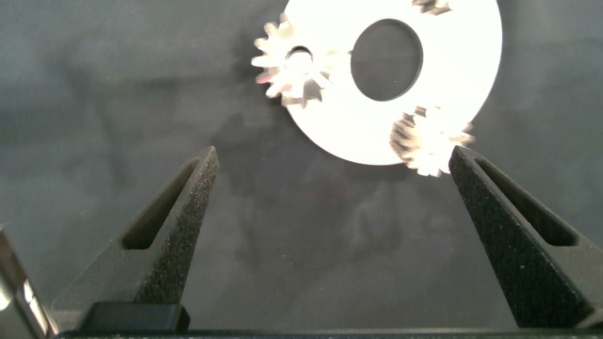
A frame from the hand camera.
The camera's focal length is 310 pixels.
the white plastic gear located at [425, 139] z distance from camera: 7.6 in
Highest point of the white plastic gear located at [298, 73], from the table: 1.5 in
